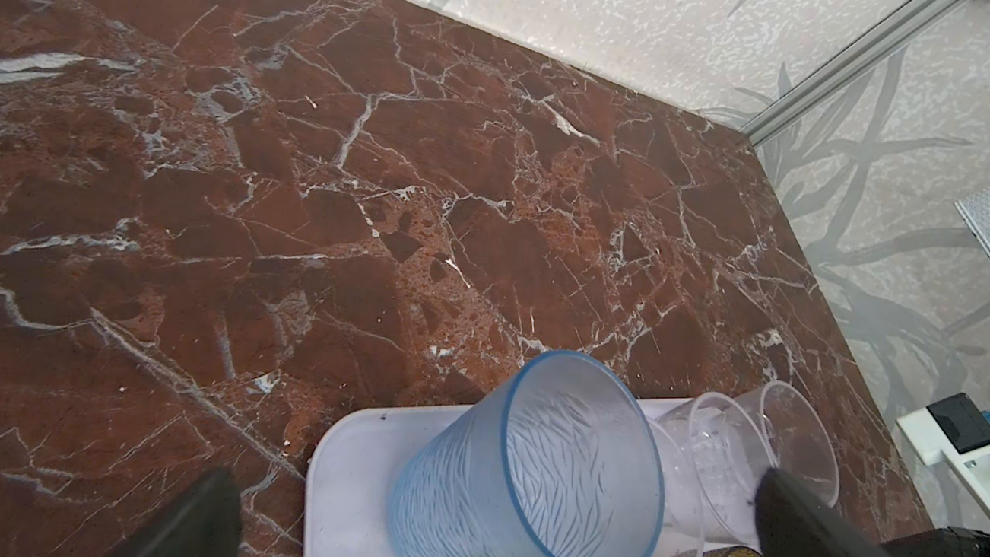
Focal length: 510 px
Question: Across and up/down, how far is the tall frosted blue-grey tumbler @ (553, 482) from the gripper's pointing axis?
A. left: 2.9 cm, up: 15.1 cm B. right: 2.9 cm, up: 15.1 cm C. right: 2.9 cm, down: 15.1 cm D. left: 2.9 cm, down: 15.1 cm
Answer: C

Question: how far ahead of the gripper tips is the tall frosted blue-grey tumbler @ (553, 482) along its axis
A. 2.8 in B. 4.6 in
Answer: B

